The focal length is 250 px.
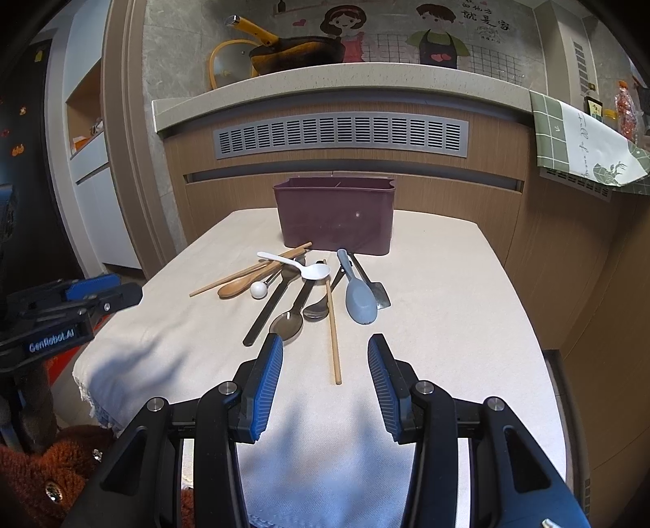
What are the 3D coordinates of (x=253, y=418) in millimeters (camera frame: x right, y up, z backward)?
(-22, -44, -67)

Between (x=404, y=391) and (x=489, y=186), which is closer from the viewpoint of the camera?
(x=404, y=391)

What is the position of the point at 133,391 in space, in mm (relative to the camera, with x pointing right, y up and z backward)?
(-205, -125, -191)

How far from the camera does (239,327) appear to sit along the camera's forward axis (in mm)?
273

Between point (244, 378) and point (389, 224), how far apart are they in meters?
0.318

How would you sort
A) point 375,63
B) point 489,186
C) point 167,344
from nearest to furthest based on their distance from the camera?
point 167,344 < point 375,63 < point 489,186

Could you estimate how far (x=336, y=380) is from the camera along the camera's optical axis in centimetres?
20.9

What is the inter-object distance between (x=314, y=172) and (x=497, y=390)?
1.729 feet

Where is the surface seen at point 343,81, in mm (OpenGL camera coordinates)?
(38, 376, -376)

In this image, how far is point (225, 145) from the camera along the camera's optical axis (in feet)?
1.748

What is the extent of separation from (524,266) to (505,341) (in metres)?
0.422

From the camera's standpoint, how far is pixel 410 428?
0.203 feet

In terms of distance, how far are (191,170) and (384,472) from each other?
0.761 meters

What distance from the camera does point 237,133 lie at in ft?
1.668

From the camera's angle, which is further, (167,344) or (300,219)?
(300,219)

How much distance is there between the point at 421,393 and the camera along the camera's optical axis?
2.82 inches

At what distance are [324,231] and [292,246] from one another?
2.67 inches

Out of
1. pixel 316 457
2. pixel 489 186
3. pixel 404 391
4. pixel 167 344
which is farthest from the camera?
pixel 489 186

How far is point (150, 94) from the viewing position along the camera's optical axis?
1.438ft

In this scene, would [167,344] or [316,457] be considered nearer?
[316,457]

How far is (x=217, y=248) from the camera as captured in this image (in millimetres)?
447

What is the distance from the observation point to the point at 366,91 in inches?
15.69

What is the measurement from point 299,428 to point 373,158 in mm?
492
